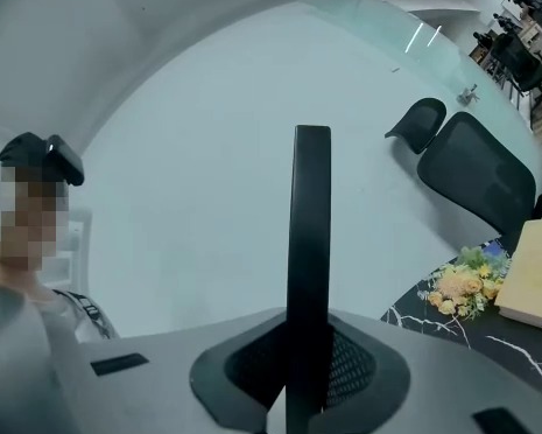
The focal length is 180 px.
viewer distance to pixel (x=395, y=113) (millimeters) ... 641
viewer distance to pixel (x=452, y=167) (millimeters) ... 390
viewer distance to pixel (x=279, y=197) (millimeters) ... 663
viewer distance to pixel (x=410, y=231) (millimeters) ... 569
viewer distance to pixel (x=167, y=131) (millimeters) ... 788
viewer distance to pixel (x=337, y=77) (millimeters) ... 710
